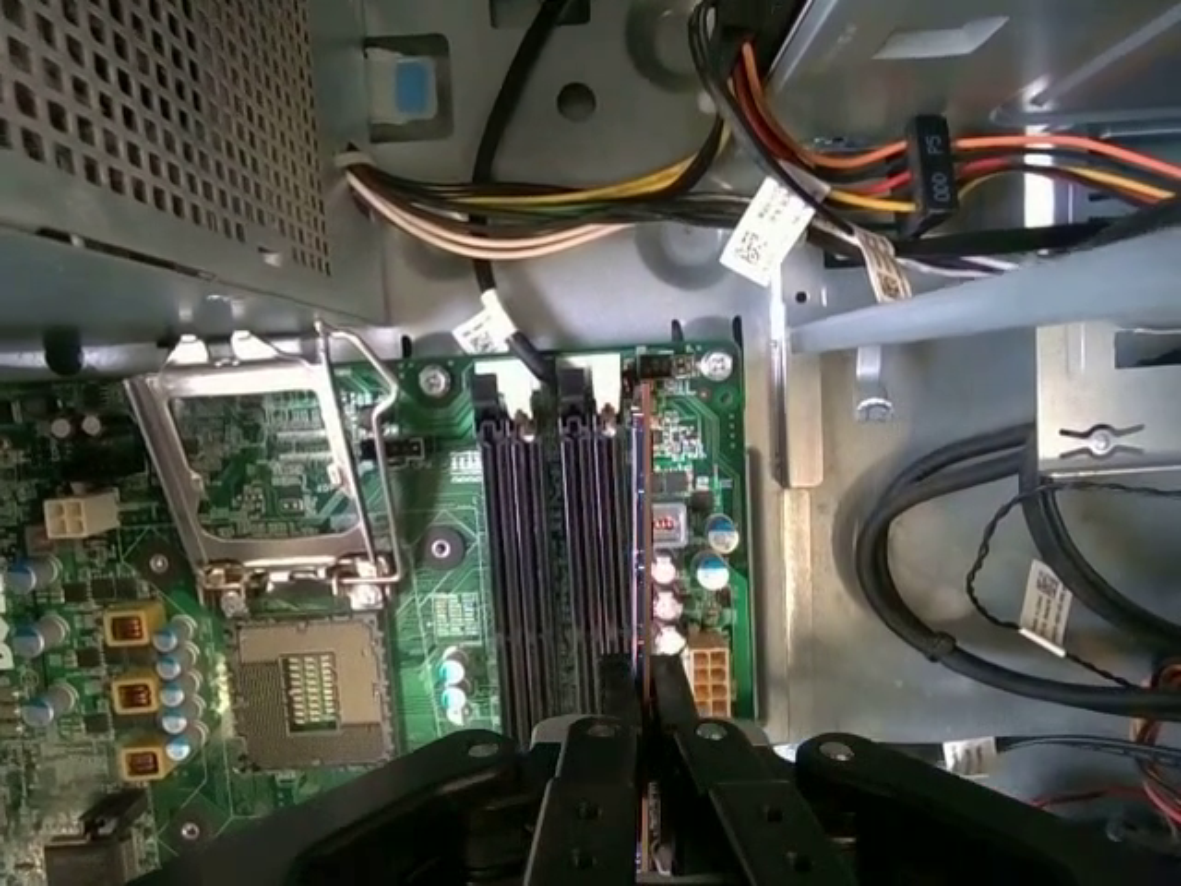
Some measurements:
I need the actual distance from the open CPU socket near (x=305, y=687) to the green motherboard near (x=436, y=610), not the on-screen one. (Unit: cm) 4 cm
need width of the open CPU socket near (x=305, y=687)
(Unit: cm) 4 cm
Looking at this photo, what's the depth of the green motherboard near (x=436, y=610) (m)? 0.19 m
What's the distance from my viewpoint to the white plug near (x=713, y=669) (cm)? 18 cm
